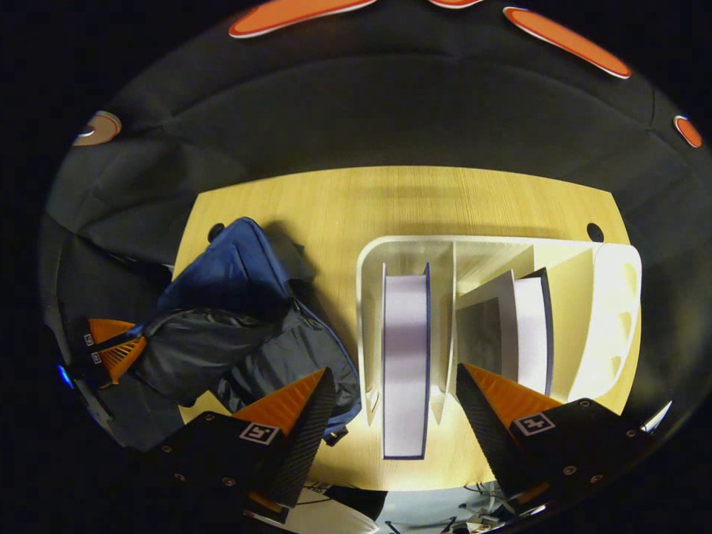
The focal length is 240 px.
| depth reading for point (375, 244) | 0.199m. |
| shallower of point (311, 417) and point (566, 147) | Point (311, 417). |
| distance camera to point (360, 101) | 0.217m. |
